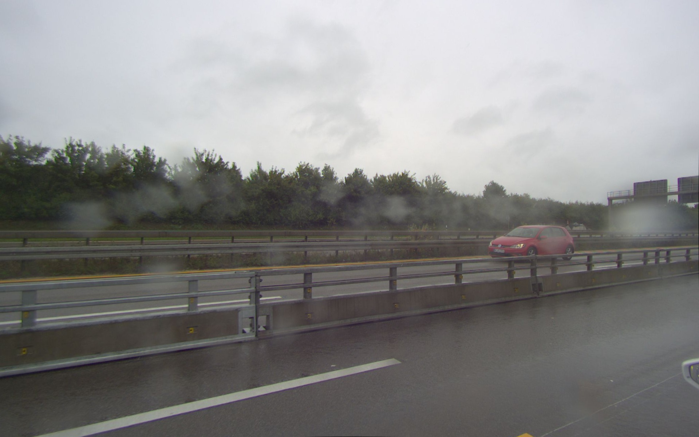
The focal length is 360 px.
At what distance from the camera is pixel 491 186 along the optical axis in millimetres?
57935

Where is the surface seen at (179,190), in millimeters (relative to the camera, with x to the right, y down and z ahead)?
(-17127, -2901, 35535)

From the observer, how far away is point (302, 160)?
42.3 m

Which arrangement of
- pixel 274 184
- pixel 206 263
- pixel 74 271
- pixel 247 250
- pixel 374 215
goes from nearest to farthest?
pixel 74 271 < pixel 206 263 < pixel 247 250 < pixel 274 184 < pixel 374 215

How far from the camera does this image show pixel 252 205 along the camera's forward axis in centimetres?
3640

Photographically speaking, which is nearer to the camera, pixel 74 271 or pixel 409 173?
pixel 74 271

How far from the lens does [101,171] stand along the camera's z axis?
32.4m

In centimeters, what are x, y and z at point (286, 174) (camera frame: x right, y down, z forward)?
(-744, -509, 4068)

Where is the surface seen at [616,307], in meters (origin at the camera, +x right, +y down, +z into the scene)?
(6.15, 1.94, 8.33)

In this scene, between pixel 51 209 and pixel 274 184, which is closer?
pixel 51 209

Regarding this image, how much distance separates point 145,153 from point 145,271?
27.4 m

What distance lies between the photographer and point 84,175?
1228 inches

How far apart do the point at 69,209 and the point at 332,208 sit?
2443cm

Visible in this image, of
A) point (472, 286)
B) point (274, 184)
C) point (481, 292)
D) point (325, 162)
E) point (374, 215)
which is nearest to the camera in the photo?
point (472, 286)

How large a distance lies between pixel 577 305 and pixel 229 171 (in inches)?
1339

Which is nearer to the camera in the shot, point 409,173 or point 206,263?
point 206,263

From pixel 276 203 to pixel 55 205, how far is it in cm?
1876

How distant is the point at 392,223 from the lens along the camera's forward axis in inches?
1814

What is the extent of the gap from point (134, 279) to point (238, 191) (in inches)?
1187

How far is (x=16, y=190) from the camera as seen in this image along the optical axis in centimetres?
2864

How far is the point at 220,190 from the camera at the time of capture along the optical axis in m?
37.0

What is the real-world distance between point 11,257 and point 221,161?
98.5ft

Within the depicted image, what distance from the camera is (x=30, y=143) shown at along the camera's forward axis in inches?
1160
